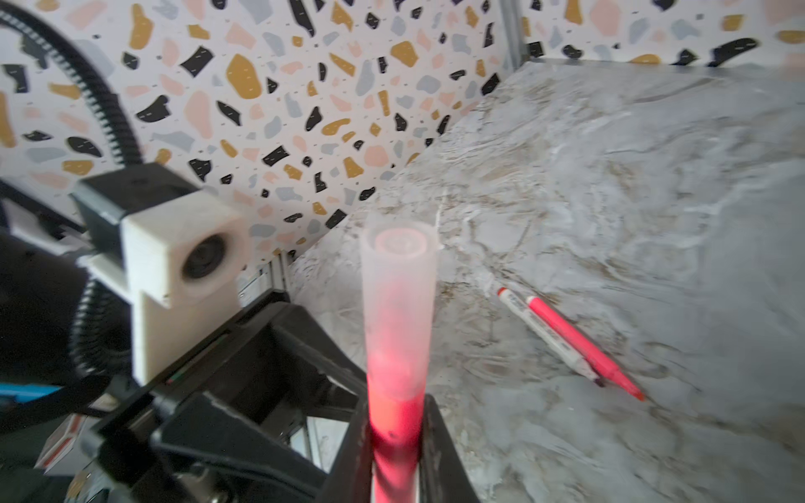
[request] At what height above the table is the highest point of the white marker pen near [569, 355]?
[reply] 1.6 cm.
